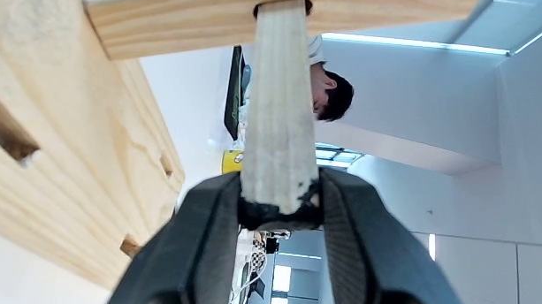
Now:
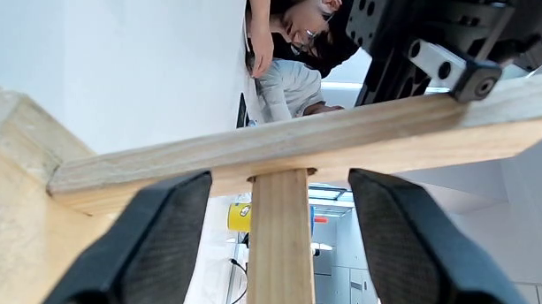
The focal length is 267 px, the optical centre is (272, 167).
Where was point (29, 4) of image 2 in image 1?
out of view
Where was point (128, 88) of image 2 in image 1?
hidden
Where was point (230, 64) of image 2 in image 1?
hidden
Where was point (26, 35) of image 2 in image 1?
out of view
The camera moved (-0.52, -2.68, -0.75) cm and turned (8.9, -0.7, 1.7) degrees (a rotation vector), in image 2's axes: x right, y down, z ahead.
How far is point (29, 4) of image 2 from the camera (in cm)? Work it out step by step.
In image 1: out of view, so can't triangulate
Estimated depth ≈ 12.5 cm
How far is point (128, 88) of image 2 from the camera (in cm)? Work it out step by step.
In image 1: hidden, so can't triangulate
Estimated depth ≈ 21.3 cm
